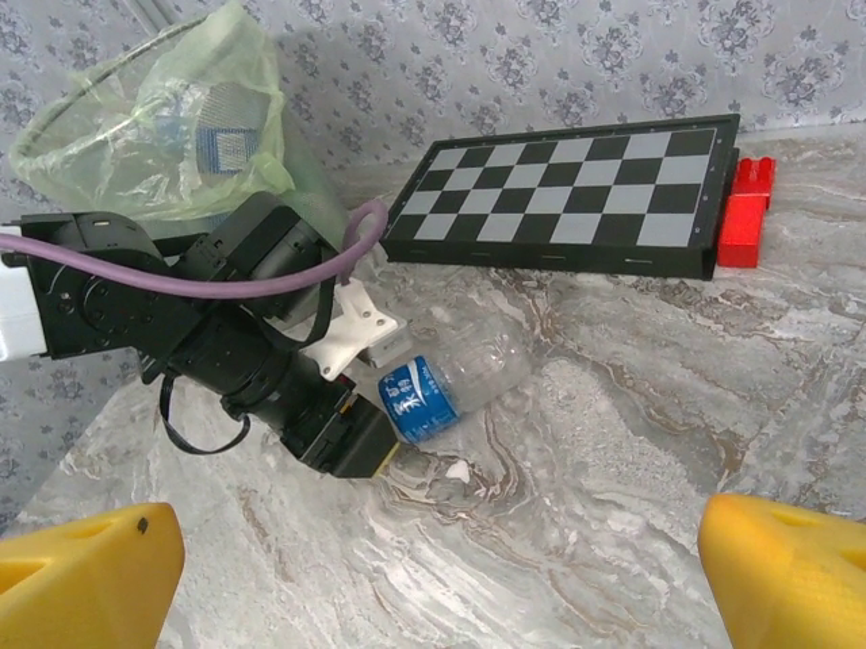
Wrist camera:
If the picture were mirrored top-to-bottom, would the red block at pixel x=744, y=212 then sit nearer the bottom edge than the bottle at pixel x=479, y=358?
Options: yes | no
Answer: yes
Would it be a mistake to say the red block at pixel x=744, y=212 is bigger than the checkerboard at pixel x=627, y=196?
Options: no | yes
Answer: yes
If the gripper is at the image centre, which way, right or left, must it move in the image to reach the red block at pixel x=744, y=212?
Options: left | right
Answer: right
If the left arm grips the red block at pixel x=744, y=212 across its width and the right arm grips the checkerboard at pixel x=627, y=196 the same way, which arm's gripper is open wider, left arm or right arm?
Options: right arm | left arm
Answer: right arm
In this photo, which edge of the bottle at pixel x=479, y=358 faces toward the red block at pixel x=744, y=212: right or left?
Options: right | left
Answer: right
